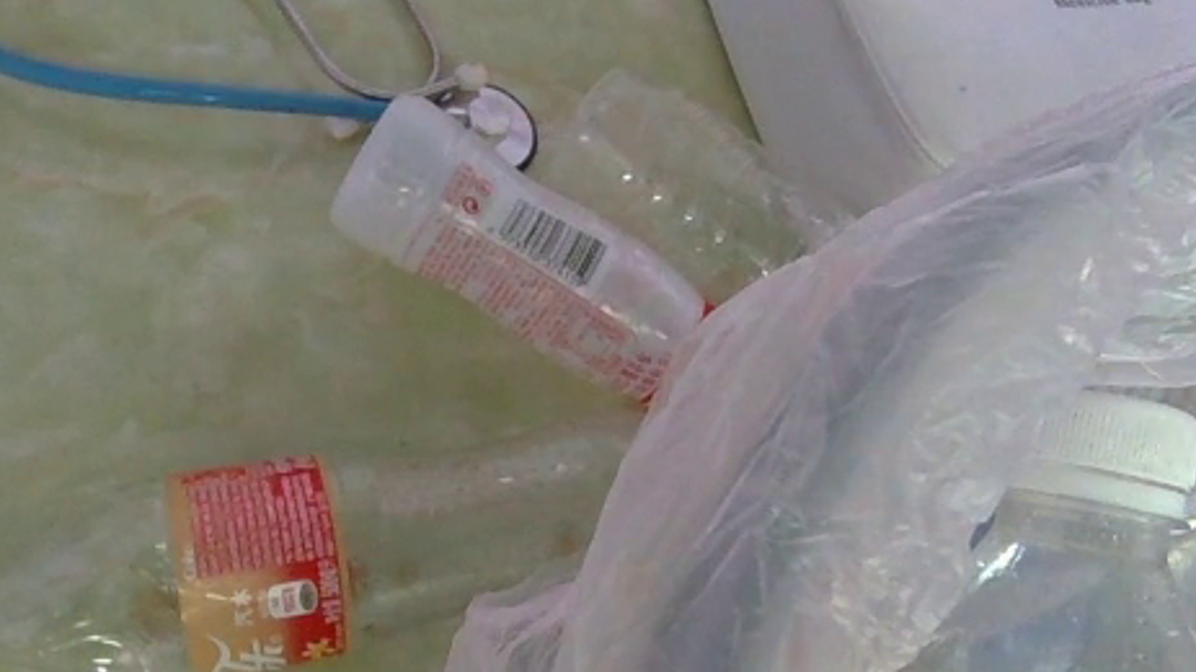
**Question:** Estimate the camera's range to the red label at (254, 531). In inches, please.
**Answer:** 11.2 in

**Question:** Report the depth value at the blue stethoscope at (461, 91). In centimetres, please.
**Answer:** 41.5 cm

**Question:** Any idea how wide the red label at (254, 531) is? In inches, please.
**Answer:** 1.7 in

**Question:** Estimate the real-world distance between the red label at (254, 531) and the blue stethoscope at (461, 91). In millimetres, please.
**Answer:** 217 mm

